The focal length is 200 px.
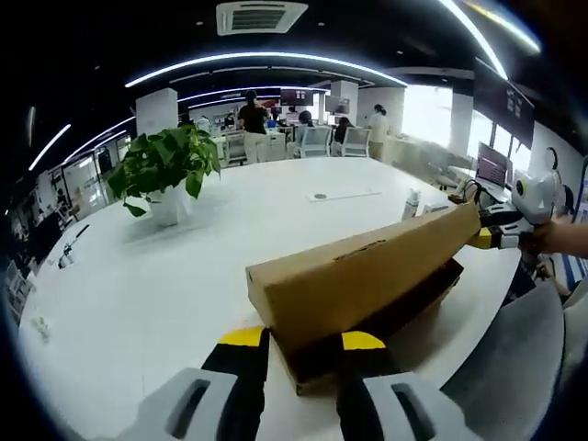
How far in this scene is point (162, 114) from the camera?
330.0 centimetres

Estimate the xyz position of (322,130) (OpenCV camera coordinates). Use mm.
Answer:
(286, -1591, 2477)

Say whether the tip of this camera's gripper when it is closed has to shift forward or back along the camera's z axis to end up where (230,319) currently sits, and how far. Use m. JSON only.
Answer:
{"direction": "forward", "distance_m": 0.145}

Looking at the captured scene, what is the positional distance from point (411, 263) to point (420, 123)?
536.6 centimetres

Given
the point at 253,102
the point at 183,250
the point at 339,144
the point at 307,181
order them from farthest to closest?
the point at 339,144, the point at 253,102, the point at 307,181, the point at 183,250

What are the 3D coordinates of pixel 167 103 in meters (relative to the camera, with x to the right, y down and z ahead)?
(-3.648, -3.679, 3.250)

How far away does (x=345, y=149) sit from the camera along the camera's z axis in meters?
2.818

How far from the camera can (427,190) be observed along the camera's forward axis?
0.781 metres

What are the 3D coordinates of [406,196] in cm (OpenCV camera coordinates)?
(41.6, -17.6, 68.9)

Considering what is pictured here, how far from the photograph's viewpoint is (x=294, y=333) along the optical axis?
93mm

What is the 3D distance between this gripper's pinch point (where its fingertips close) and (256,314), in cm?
18.2

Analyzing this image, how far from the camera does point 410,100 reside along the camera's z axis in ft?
11.604

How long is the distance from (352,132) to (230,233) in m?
2.939

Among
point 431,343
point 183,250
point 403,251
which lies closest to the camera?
point 403,251

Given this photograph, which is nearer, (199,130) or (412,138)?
(199,130)

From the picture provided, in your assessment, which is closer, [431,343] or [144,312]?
[431,343]

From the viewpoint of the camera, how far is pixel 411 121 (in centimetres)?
377.3

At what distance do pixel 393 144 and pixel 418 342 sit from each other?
436.6 centimetres

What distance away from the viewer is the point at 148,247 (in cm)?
40.5

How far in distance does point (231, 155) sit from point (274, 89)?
4.258 metres

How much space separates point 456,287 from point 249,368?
0.422 m

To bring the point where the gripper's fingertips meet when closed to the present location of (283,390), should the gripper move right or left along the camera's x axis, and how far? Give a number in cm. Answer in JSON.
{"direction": "left", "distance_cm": 2.2}

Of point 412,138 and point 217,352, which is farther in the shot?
point 412,138

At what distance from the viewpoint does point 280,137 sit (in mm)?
2787

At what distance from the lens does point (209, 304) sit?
28.8cm

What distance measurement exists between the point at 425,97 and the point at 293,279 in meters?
5.615

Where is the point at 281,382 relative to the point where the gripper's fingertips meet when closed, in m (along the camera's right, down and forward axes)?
(-0.024, 0.128, 0.069)
